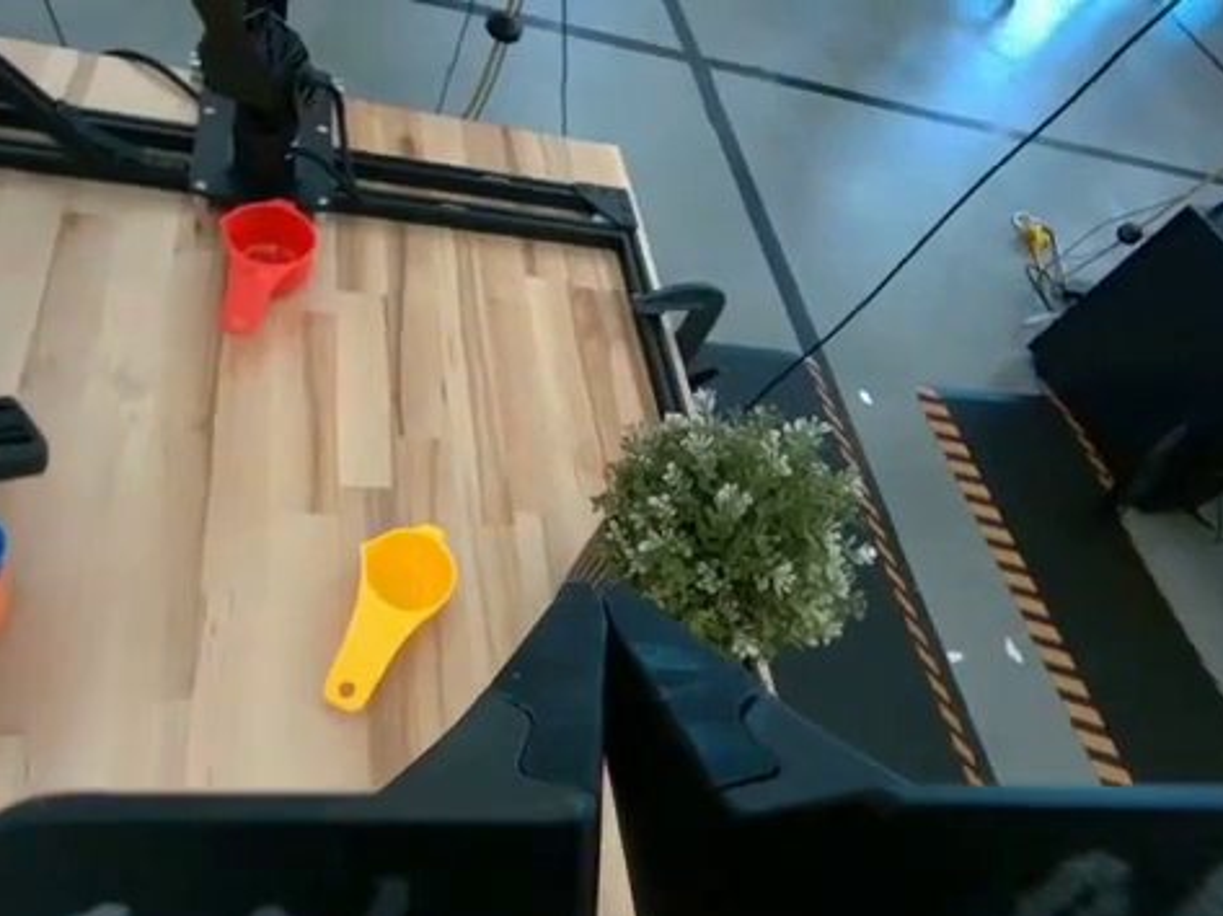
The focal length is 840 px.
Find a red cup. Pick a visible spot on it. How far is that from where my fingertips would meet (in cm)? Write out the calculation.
Where the fingertips would meet: pixel (608, 614), depth ~ 10.9 cm
Red cup: pixel (262, 247), depth ~ 73.3 cm
Ahead = object depth - fingertip depth = 73.3 - 10.9 = 62.4 cm
Right of the fingertips ~ -24.2 cm
Down from the fingertips ~ -21.4 cm
Total distance = sqrt(ahead**2 + right**2 + down**2) = sqrt(62.4**2 + (-24.2)**2 + (-21.4)**2) = 70.3 cm
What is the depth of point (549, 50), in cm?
281.6
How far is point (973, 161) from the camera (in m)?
3.245
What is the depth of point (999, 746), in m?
1.740
